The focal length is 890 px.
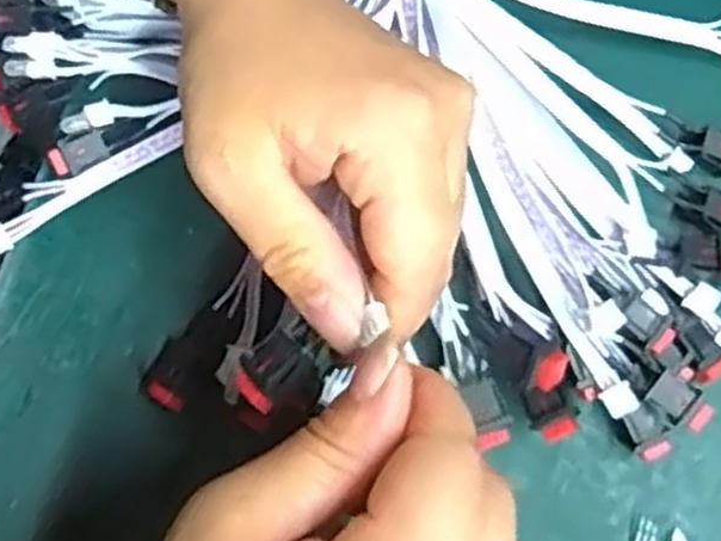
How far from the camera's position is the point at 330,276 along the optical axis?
0.735ft

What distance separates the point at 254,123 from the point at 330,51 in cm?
2.7

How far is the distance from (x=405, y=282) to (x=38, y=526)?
0.484 feet

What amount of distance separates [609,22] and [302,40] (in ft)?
0.477

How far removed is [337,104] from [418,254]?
42 mm

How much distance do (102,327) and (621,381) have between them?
0.165 metres

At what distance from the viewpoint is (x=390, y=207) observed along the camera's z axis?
0.715 feet

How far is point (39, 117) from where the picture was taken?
0.993 feet

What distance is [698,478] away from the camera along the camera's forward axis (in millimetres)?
304

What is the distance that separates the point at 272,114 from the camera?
0.216 m

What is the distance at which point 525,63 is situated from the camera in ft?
1.026

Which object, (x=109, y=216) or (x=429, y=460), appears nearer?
(x=429, y=460)

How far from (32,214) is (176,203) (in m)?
0.048

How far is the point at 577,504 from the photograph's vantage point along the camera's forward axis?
30.4cm

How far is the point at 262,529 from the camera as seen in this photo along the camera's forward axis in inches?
7.84

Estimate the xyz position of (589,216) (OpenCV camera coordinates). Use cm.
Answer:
(7.9, -2.0, 31.5)

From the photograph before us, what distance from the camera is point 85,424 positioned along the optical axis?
11.43 inches

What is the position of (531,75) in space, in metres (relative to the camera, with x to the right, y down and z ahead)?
(0.061, -0.070, 0.313)

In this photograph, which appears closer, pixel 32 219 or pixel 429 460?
pixel 429 460

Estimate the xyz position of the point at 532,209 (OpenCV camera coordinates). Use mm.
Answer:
(55, -21, 289)

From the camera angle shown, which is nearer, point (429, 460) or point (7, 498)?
point (429, 460)
